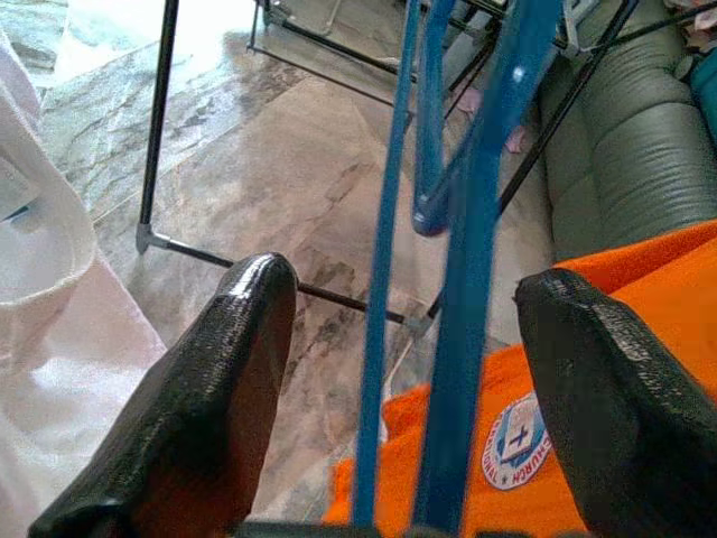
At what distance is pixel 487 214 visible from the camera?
0.265 feet

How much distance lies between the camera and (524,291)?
0.330ft

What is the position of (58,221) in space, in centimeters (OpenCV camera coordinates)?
(-15.2, -2.3, 22.4)

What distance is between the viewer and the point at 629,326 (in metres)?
0.07

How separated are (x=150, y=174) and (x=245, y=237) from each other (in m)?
0.21

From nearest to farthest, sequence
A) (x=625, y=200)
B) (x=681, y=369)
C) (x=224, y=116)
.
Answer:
(x=681, y=369), (x=625, y=200), (x=224, y=116)

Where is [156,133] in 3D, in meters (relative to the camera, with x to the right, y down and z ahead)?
(-0.335, -0.218, 0.731)

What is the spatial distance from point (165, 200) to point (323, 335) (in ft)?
1.33

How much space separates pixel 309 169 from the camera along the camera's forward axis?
40.94 inches

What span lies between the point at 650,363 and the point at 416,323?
2.897 ft

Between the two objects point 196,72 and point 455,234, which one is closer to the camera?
point 455,234

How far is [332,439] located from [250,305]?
756 mm

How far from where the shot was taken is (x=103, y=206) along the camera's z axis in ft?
2.71

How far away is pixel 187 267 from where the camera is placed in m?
0.83

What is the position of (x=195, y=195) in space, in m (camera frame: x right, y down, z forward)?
(-0.334, -0.144, 0.902)

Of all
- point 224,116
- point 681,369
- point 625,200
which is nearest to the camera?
point 681,369

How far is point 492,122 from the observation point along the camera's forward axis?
0.08 metres

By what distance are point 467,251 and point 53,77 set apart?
1130 mm

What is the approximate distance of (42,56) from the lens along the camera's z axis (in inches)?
36.61

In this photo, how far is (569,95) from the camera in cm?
64.9

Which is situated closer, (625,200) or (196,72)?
(625,200)

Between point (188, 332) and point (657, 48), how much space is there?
120.6 centimetres

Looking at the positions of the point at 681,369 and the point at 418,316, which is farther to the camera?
the point at 418,316
